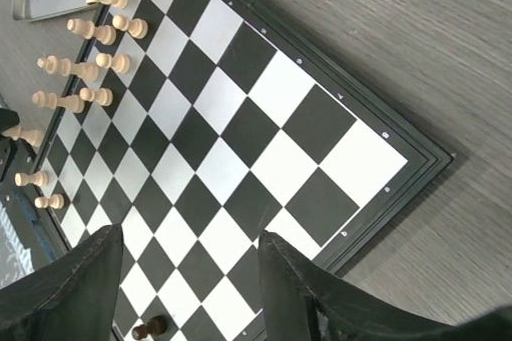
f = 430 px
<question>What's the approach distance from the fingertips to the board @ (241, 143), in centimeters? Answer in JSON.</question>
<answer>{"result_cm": 13.2}</answer>
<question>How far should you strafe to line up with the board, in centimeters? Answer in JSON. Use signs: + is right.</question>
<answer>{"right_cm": 3.4}</answer>
